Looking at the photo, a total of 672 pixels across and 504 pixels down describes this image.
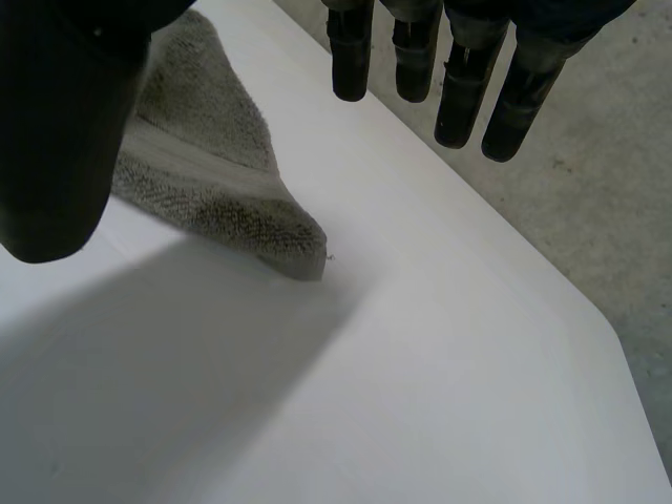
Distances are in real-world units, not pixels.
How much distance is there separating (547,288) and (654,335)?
21.2cm

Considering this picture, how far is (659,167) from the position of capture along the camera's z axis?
1.741 ft

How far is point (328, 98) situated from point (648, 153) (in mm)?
420

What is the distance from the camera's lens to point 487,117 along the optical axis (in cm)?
59.0

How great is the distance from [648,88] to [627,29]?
0.249 feet

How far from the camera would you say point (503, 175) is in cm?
61.1

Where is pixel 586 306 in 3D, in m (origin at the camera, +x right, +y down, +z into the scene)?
(0.370, 0.084, 0.597)

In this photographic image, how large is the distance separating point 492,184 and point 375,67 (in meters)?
0.251

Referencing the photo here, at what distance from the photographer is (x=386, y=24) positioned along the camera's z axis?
1.969ft

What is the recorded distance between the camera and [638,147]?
532 millimetres

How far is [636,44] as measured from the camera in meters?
0.497

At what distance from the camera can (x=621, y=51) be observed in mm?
505

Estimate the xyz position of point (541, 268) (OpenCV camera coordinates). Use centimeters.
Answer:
(29.4, 2.8, 57.9)

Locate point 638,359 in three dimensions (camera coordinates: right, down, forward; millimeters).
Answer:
(466, 169, 623)

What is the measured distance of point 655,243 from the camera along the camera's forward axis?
1.844 ft

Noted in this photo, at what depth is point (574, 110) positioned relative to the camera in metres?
0.546

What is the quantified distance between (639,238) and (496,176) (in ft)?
0.691

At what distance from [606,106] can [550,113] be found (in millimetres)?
64
